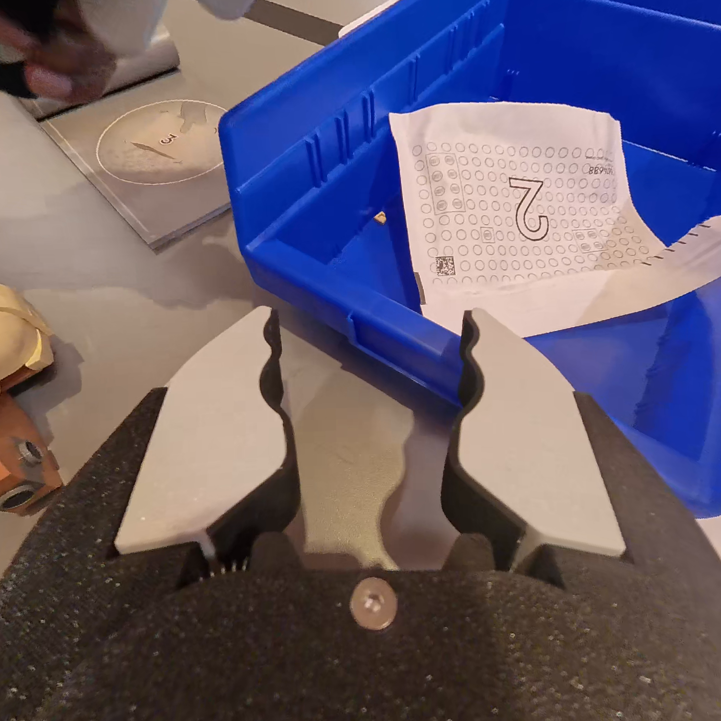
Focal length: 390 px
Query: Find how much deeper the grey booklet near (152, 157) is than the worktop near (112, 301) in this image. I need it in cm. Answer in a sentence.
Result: Along the depth axis, the grey booklet near (152, 157) lies beyond the worktop near (112, 301) by 5.8 centimeters.
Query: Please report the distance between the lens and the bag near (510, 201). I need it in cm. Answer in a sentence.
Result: The camera sees the bag near (510, 201) at a depth of 22.2 centimeters.
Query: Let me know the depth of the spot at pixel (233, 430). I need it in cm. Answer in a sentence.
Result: Relative to the camera, the spot at pixel (233, 430) sits at a depth of 8.1 centimeters.
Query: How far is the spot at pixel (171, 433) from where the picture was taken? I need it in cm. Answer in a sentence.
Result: From where the picture was taken, the spot at pixel (171, 433) is about 8.0 centimeters away.
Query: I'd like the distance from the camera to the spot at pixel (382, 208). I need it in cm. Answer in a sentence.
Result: Relative to the camera, the spot at pixel (382, 208) sits at a depth of 25.5 centimeters.
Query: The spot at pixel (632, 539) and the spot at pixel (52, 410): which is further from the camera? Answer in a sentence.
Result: Between the spot at pixel (632, 539) and the spot at pixel (52, 410), the one lying at greater depth is the spot at pixel (52, 410).
